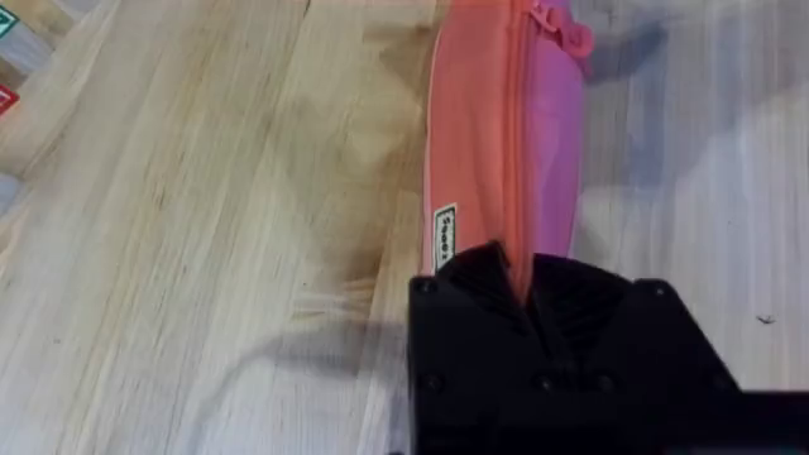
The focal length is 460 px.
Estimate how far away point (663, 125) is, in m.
0.299
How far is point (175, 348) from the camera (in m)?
0.270
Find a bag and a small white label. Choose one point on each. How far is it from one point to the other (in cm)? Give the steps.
Bag: pixel (512, 44), depth ≈ 20.9 cm
Small white label: pixel (445, 214), depth ≈ 22.1 cm
Difference in the image plane ≈ 8.2 cm
Depth difference = 22.1 - 20.9 = 1.2 cm
Total distance = √(difference in the image plane² + depth difference²) = √(8.2² + 1.2²) = 8.3 cm
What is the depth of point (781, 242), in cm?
27.5
